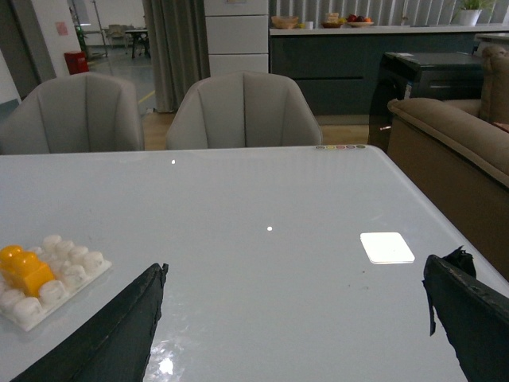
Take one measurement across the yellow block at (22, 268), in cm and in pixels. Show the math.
Actual size ≈ 5.2 cm
Edge pixels: (8, 284), (36, 255)
Apparent size = √((36 − 8)² + (284 − 255)²) = 40 px
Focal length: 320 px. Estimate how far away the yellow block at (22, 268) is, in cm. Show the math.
Depth = focal length × actual size / apparent size = 320 × 5.2 / 40 = 41.6 cm
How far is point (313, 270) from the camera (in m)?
0.473
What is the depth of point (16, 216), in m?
0.611
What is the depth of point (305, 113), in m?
0.967
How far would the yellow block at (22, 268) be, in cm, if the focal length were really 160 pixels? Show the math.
Depth = focal length × actual size / apparent size = 160 × 5.2 / 40 = 20.8 cm
